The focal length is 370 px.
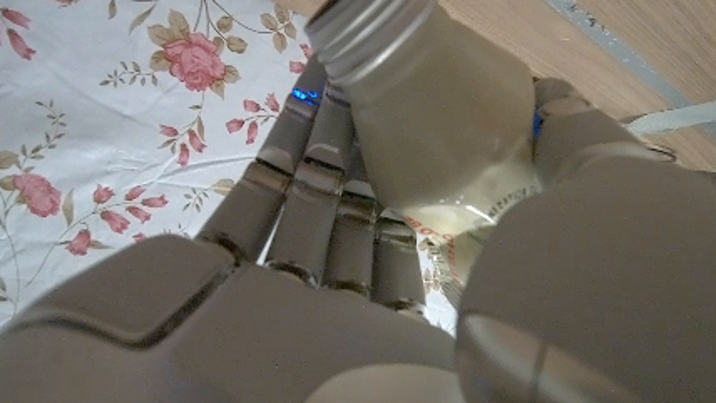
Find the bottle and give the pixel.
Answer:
[437,109]

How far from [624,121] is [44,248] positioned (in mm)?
712

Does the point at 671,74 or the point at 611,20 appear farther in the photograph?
the point at 671,74

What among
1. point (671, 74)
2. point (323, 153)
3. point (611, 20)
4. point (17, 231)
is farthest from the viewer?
point (17, 231)

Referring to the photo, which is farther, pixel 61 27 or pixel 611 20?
pixel 61 27

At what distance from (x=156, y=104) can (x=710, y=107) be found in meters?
0.595

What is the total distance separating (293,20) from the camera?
0.460 meters

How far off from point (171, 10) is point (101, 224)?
0.736 feet

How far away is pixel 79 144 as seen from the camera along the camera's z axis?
38.6 cm

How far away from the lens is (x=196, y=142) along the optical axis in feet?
1.422

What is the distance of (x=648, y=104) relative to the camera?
0.431m

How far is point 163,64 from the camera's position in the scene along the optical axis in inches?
15.96

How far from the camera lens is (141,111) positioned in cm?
40.4

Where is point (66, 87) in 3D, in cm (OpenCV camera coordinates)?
(-28.7, -10.3, 37.4)

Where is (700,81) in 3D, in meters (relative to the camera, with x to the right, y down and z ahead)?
(0.321, -0.104, 0.343)

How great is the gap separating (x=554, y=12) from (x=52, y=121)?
47.0 centimetres

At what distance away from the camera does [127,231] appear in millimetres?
419

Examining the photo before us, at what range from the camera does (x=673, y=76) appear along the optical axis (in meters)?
0.347
